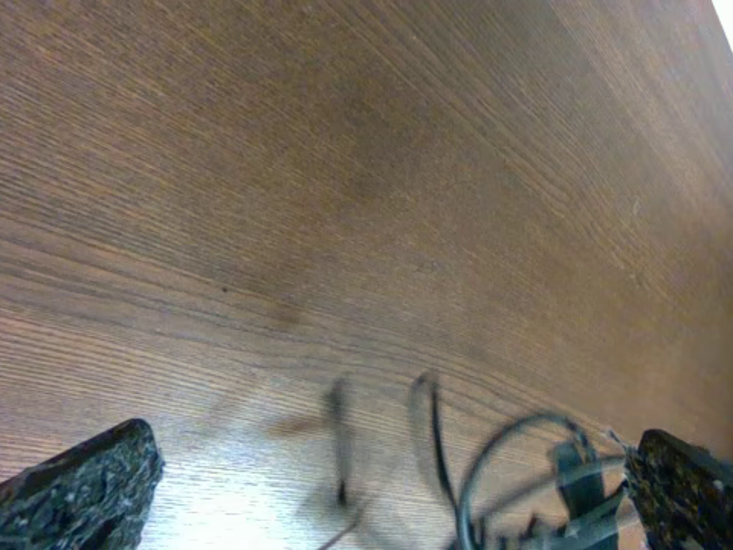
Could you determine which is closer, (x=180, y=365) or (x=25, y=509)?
(x=25, y=509)

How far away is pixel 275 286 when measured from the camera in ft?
0.83

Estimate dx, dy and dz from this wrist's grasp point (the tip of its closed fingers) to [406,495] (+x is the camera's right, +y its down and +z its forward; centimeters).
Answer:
(2.2, 11.9, 24.6)

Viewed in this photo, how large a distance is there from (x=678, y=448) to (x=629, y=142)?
1.262ft

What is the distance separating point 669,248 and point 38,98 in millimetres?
514

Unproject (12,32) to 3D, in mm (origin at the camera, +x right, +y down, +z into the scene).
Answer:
(-120, -83, 178)

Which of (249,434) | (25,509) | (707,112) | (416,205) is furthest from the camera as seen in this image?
(707,112)

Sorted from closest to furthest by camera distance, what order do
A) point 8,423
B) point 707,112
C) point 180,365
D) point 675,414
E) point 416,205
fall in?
point 8,423 → point 180,365 → point 416,205 → point 707,112 → point 675,414

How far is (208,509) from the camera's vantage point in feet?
0.85

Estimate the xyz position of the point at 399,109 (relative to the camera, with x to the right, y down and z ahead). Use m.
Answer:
(0.018, -0.090, 0.268)

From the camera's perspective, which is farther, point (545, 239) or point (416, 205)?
point (545, 239)

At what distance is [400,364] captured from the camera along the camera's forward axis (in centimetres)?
31.1

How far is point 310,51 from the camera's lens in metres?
0.23

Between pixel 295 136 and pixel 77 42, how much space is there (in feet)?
0.30

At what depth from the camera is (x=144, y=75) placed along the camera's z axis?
0.20 meters

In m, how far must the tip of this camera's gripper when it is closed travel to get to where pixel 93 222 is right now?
0.17

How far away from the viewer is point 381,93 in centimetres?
26.0

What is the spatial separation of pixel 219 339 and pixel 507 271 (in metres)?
0.20

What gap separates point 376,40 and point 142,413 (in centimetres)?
21.1

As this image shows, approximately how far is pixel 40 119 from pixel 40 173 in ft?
0.06

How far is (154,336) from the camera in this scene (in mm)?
226

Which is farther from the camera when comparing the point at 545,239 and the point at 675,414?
the point at 675,414

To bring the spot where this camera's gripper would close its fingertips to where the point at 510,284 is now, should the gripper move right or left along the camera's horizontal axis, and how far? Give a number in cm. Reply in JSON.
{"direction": "right", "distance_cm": 9.8}

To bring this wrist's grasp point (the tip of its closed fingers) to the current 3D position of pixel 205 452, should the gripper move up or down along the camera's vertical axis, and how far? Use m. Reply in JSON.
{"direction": "down", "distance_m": 0.054}

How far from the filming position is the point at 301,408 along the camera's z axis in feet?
0.91

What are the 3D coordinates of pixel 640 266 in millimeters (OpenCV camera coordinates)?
(262, -8, 452)

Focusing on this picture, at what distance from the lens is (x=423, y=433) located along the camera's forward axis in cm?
33.7
